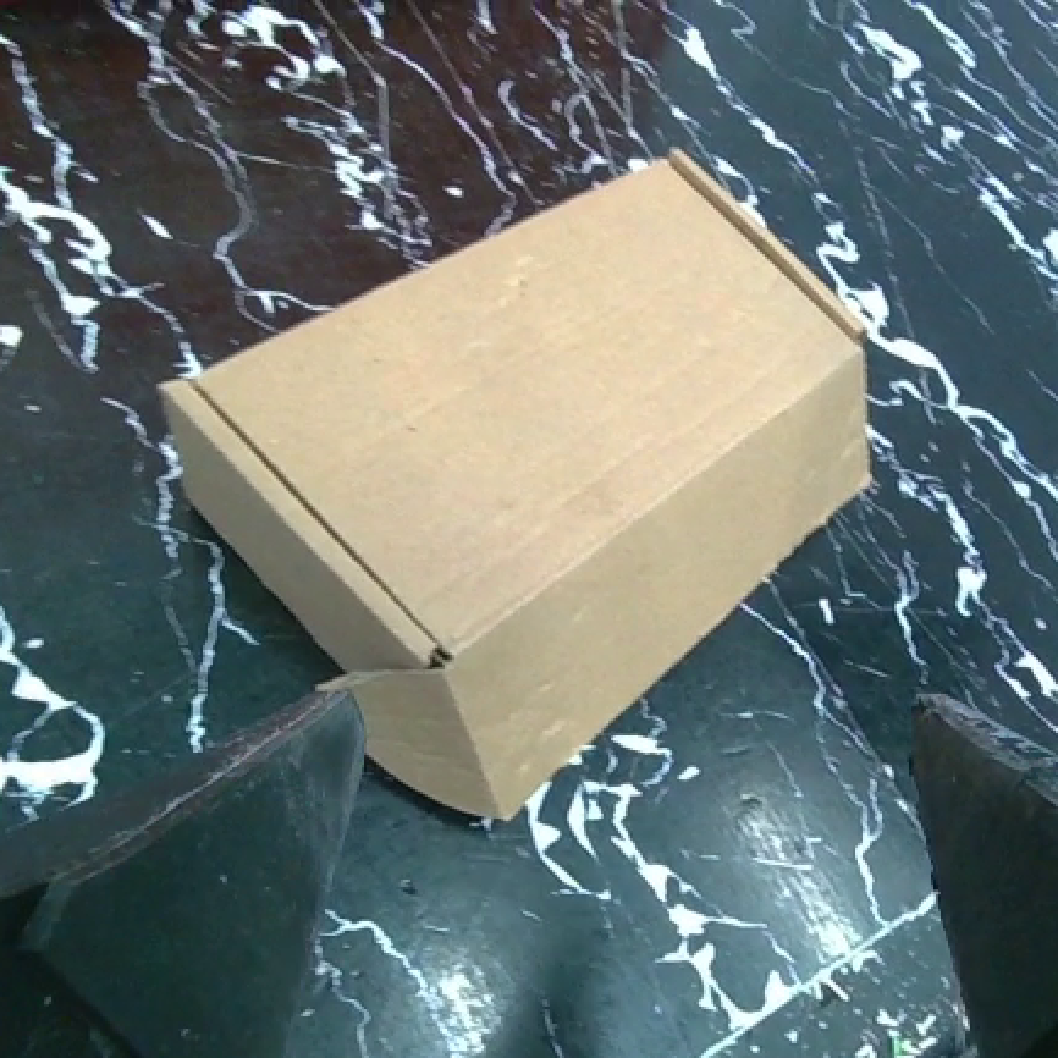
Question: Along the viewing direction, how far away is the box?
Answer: 23.2 cm

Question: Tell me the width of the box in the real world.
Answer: 12.5 cm

